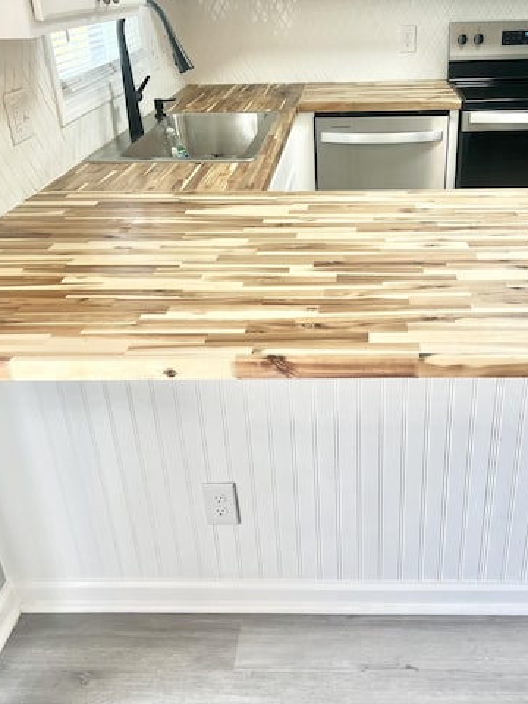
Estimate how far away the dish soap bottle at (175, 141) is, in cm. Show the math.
Edges: (168, 124), (181, 159)
Real size ≈ 14.4 cm
Size in pixels = √((181 − 168)² + (159 − 124)²) = 37 px
Focal length ≈ 700 px
Distance from the camera = focal length × real size / size in pixels = 700 × 14.4 / 37 = 272.4 cm
